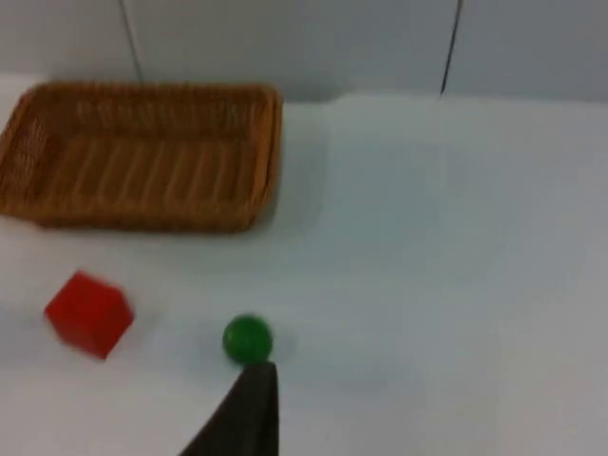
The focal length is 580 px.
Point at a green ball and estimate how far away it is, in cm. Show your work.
Pixel: (248, 338)
Opposite edges: (222, 345), (272, 334)
Apparent span = sqrt((272 - 222)**2 + (345 - 334)**2) = 51 px
Real span ~ 4.4 cm
Distance = focal length * real span / apparent span = 580 * 4.4 / 51 = 50.0 cm
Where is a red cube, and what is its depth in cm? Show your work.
Pixel: (88, 313)
Opposite edges: (59, 290), (120, 337)
Apparent span = sqrt((120 - 59)**2 + (337 - 290)**2) = 77 px
Real span ~ 6.7 cm
Distance = focal length * real span / apparent span = 580 * 6.7 / 77 = 50.5 cm
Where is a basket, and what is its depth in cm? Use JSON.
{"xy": [142, 214], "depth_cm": 54.6}
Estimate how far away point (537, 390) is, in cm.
48.8
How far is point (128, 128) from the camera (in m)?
0.687
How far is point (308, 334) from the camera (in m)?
0.526
